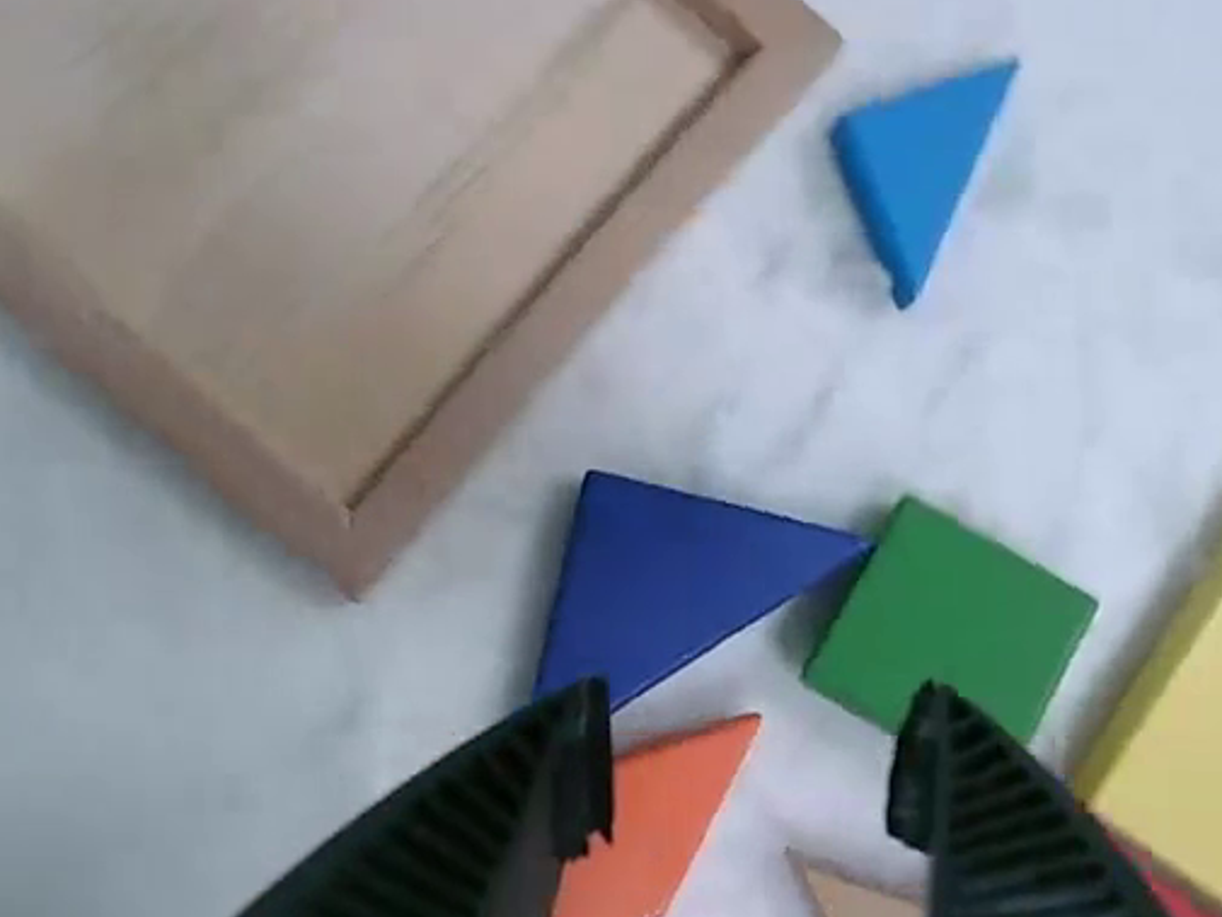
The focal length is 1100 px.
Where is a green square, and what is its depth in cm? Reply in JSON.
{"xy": [952, 615], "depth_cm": 17.7}
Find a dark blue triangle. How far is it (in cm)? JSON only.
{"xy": [661, 579], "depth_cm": 17.2}
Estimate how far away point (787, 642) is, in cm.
18.7
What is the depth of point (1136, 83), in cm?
19.9
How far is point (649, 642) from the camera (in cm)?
17.1
